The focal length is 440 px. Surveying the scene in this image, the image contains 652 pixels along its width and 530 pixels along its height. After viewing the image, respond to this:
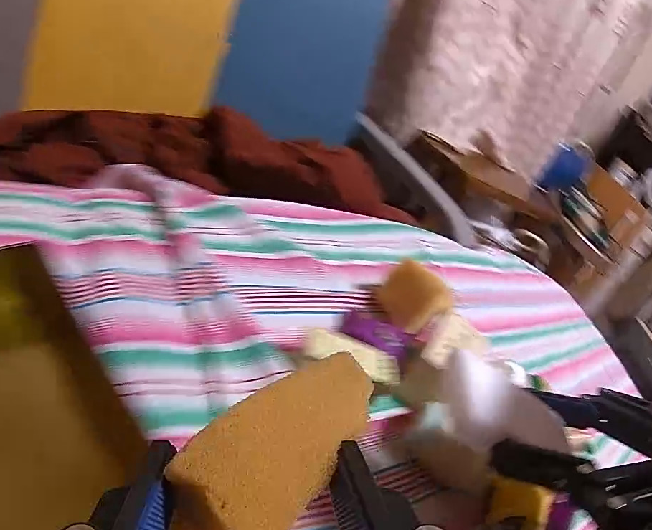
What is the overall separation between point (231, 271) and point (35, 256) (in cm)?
17.2

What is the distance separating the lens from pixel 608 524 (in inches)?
4.92

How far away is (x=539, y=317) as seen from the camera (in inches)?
24.45

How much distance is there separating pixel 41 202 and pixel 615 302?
2.991 meters

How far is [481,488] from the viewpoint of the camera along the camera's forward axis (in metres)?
0.280

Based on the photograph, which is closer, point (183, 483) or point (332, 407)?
point (183, 483)

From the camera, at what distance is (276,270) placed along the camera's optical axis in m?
0.394

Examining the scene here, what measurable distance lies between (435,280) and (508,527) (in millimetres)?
213

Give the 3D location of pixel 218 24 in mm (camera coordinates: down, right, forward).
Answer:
(-494, -192, 781)

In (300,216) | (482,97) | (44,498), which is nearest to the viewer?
(44,498)

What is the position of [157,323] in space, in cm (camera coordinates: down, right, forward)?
(3.8, -11.3, 28.1)

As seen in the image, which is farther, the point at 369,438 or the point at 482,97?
the point at 482,97

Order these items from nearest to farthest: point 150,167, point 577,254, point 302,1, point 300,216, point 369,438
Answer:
point 369,438
point 300,216
point 150,167
point 302,1
point 577,254

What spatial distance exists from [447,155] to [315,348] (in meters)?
0.873

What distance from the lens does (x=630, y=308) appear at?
2.340 meters

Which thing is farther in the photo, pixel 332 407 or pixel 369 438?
pixel 369 438

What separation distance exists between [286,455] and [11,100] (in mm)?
878

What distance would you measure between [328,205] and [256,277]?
213mm

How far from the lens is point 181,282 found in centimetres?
31.8

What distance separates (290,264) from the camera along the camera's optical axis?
1.347ft

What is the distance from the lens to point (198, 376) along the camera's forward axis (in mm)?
264

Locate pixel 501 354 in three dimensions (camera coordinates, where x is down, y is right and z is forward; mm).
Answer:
(96, 207, 478)

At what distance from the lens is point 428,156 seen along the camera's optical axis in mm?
1081
